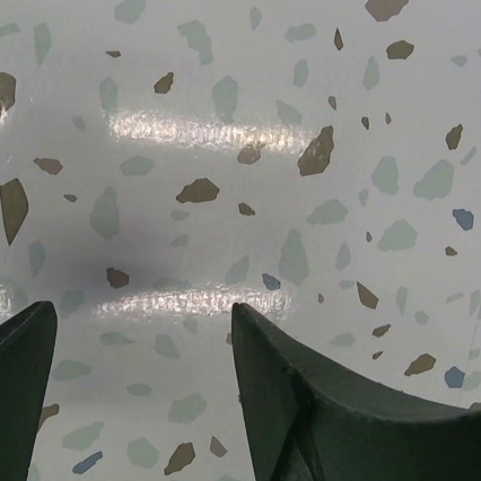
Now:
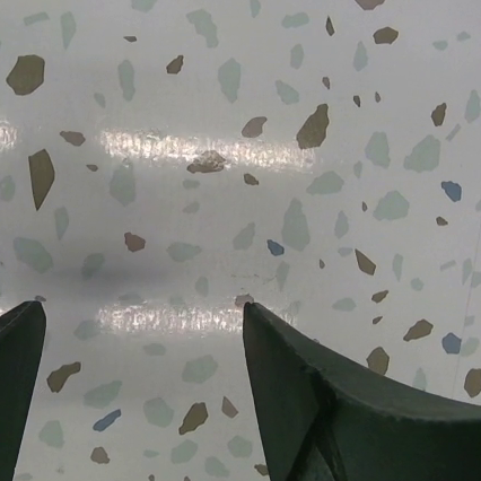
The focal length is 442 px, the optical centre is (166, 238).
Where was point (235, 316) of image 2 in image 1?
[225, 353]
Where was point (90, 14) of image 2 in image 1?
[68, 25]
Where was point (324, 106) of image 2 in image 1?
[329, 129]
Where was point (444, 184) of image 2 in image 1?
[455, 212]
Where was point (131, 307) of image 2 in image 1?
[114, 346]
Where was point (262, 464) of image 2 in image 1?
out of view
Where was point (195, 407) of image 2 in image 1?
[182, 447]
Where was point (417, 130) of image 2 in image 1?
[429, 154]
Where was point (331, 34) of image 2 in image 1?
[339, 48]
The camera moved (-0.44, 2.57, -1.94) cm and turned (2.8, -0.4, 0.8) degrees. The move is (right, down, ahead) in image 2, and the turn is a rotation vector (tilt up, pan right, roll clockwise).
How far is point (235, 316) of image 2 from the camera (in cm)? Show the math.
Same point in image 1: (225, 353)
Lens distortion: small
With the camera's turn undone = (225, 353) rotated by (-2.8, 0.4, -0.8) degrees = (231, 376)
Disparity in y = 376 - 316 = 60 px
Pixels from centre = 376 - 238 = 138 px
Depth = (focal length * move down - pixels from centre * move ahead) / disparity = (442 * 2.57 - 138 * (-1.94)) / 60 = (1135.94 - (-267.72)) / 60 = 1403.66 / 60 = 23.4 cm
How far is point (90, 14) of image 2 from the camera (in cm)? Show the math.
Same point in image 1: (68, 25)
Lens distortion: small
With the camera's turn undone = (68, 25) rotated by (-2.8, 0.4, -0.8) degrees = (71, 53)
Disparity in y = 53 - 14 = 39 px
Pixels from centre = 53 - 238 = -185 px
Depth = (focal length * move down - pixels from centre * move ahead) / disparity = (442 * 2.57 - (-185) * (-1.94)) / 39 = (1135.94 - 358.9) / 39 = 777.04 / 39 = 19.9 cm
